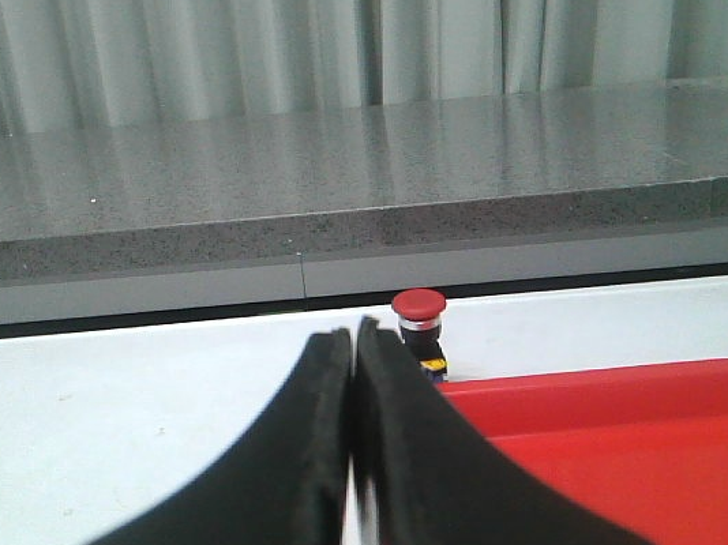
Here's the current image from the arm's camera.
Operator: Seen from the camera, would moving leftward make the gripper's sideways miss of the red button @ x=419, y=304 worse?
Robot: yes
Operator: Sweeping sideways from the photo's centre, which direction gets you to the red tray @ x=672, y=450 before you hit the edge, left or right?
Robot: right
